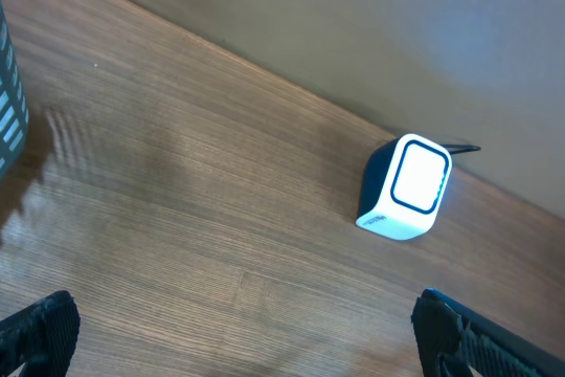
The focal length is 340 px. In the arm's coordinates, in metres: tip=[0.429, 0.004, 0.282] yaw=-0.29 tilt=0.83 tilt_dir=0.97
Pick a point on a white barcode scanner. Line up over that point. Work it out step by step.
White barcode scanner: at (406, 176)
Spot straight below the gripper: (158, 303)
Offset right in the image ≈ 0.284 m
Offset up in the image ≈ 0.154 m
Image right, in the arm's axes = (cos(yaw), sin(yaw)) = (cos(-0.29), sin(-0.29)) = (0.958, -0.286)
Image up, in the arm's axes = (-sin(yaw), cos(yaw)) = (0.286, 0.958)
Move = offset right × image right + offset up × image up = 0.284 × (0.958, -0.286) + 0.154 × (0.286, 0.958) = (0.316, 0.066) m
Target = tip + move = (0.429, 0.004) + (0.316, 0.066) = (0.745, 0.070) m
Distance to move = √(0.316² + 0.066²) = 0.323 m
Already lined up (within 0.02 m)? 0.323 ≥ 0.02, so no
